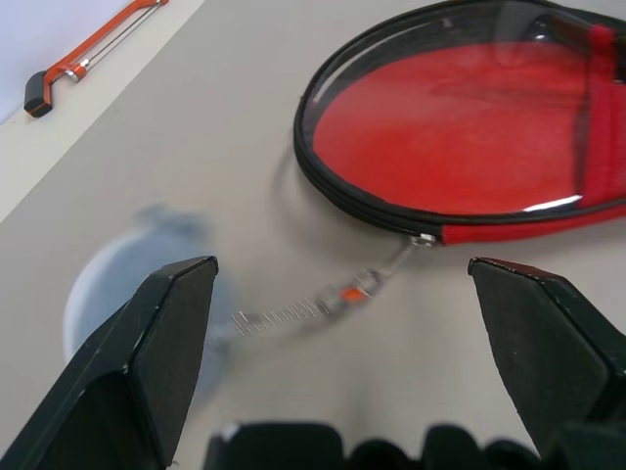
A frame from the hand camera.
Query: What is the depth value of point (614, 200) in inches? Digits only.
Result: 6.2
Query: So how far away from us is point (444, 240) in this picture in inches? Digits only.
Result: 6.5
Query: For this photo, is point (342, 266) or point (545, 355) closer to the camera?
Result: point (545, 355)
